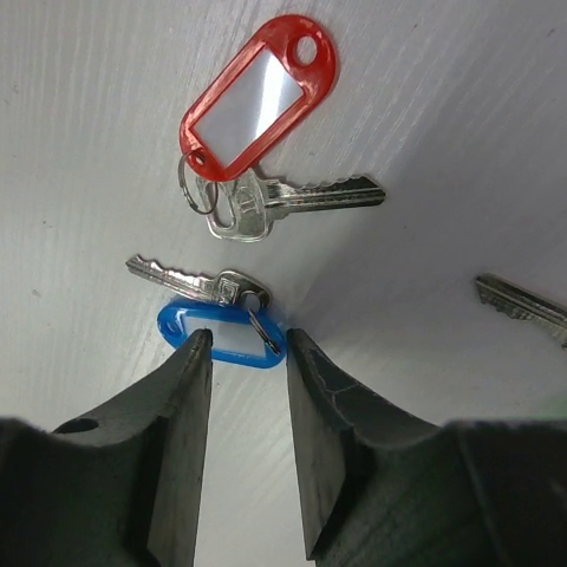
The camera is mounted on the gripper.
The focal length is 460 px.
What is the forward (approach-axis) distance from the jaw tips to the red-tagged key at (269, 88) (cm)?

2.8

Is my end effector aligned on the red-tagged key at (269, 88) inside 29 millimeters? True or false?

false

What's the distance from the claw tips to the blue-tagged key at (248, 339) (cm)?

1.1

